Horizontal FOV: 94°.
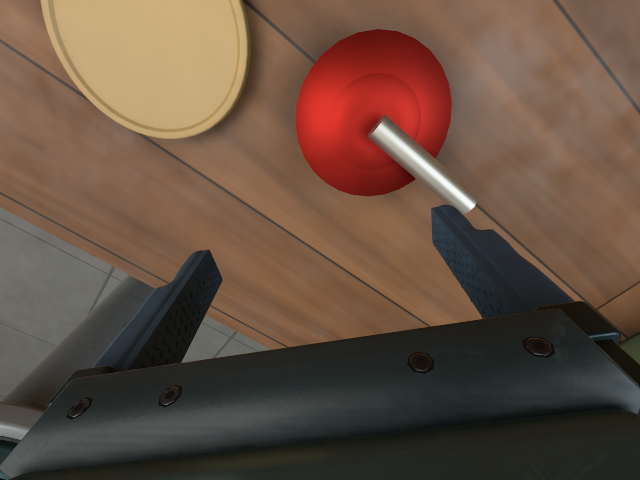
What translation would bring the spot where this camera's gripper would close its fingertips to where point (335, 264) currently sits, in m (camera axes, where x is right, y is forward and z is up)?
(0.015, 0.134, -0.020)

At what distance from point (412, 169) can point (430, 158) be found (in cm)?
1.2

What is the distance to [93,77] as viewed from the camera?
20.5 cm

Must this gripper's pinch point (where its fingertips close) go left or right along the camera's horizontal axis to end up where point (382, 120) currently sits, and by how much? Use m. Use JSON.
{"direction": "right", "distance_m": 0.036}

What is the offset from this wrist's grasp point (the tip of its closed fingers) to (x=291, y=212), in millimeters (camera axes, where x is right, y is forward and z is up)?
(-25, 110, 27)

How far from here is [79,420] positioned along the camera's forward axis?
0.061 meters

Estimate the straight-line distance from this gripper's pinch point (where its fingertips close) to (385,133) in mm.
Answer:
79

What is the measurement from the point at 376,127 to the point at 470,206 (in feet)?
0.257

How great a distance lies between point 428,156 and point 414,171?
0.038 ft

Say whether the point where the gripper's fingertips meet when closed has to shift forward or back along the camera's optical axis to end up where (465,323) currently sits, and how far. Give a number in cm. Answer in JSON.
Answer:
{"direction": "back", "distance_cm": 9.1}

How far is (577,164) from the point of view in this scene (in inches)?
9.43

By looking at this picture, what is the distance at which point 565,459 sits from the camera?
38 mm

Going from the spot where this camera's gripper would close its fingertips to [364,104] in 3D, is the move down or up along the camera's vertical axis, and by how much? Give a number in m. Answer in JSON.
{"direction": "up", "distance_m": 0.084}

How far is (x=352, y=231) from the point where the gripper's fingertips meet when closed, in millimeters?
122

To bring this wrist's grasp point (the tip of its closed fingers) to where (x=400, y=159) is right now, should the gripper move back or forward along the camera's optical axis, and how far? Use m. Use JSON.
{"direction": "forward", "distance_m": 0.030}

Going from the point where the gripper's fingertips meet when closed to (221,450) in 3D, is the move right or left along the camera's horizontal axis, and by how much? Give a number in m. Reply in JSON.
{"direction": "left", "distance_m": 0.017}

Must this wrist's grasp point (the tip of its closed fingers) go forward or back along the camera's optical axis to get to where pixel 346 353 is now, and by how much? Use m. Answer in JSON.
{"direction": "back", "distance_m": 0.091}

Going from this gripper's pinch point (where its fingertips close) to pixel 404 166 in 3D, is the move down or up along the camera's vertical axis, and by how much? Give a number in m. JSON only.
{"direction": "up", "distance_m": 0.049}

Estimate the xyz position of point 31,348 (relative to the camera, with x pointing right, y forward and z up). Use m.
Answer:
(-1.456, 1.516, -0.547)

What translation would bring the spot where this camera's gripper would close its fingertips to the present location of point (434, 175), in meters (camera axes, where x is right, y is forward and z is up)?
(0.070, 0.031, 0.043)
